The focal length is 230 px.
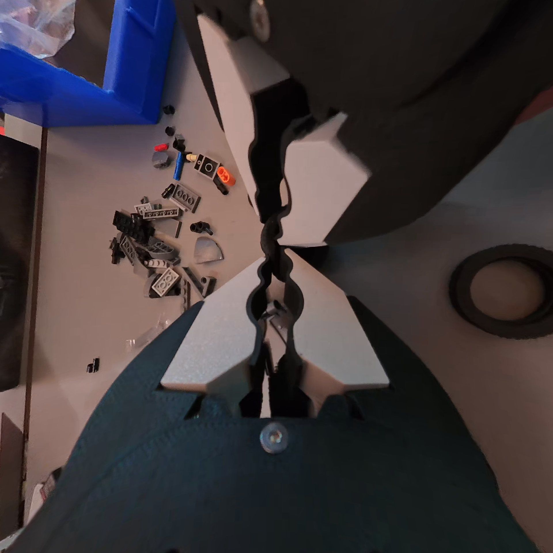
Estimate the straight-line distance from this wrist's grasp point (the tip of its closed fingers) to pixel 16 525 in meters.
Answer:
0.649

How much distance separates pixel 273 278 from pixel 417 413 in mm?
126

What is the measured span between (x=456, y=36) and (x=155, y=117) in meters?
0.273

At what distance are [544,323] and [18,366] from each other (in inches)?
24.16

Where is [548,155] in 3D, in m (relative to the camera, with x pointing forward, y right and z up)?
(0.108, 0.127, 0.056)

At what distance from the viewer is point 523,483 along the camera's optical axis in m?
0.112

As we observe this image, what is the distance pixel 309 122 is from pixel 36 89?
27.8cm

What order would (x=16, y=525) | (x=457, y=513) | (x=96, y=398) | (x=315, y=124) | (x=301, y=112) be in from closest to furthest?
(x=457, y=513) → (x=315, y=124) → (x=301, y=112) → (x=96, y=398) → (x=16, y=525)

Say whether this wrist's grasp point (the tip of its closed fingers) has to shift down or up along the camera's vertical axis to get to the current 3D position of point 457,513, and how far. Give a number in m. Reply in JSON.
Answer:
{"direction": "down", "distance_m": 0.056}

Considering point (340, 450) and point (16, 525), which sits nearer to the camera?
point (340, 450)

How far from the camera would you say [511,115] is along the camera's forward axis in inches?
1.18

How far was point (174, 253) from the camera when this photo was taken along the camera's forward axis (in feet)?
0.701

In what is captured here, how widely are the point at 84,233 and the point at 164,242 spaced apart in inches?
5.88

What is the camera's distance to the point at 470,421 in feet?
0.397

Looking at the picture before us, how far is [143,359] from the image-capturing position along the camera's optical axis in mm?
70

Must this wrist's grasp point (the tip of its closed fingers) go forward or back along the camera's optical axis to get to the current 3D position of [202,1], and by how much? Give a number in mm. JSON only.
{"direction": "back", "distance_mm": 94}

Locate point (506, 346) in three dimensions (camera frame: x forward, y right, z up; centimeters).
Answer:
(11.5, 11.4, -3.5)

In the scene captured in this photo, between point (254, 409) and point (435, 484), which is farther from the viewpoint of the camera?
point (254, 409)

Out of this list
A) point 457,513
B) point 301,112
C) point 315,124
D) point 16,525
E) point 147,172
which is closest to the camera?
point 457,513

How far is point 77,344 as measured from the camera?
29.9 centimetres

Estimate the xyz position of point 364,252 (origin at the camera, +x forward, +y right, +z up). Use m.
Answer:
(0.144, 0.055, 0.015)

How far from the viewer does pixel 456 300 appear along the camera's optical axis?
4.52 inches

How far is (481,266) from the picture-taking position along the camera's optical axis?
0.108 metres

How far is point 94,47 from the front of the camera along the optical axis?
20.0cm

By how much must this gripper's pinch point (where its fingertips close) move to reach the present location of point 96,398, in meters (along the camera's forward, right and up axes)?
(0.128, -0.218, -0.162)

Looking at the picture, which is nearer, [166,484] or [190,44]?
[166,484]

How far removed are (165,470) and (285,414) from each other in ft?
0.444
